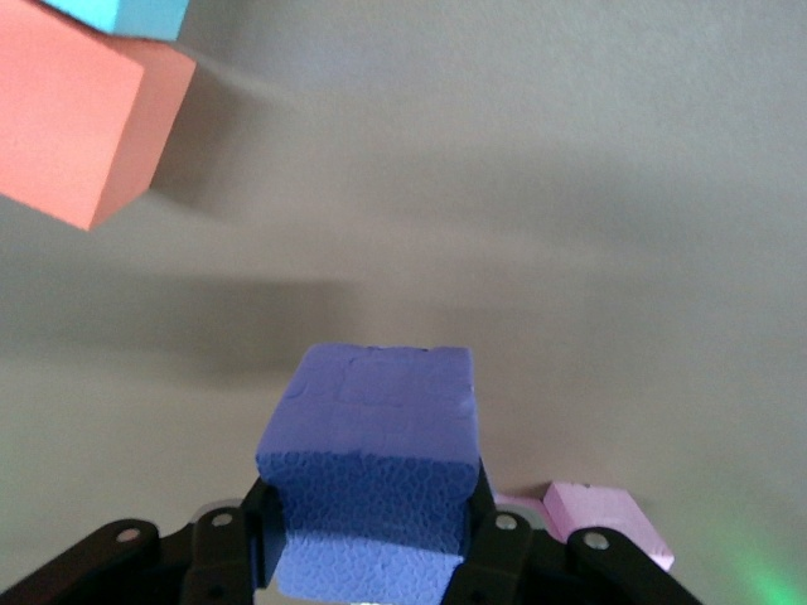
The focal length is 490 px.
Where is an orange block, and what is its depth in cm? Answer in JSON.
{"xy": [91, 100], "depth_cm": 15.4}
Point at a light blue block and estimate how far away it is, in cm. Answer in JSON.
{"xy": [155, 19], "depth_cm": 17.1}
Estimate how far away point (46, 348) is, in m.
0.255
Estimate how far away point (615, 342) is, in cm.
29.3
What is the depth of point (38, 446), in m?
0.284
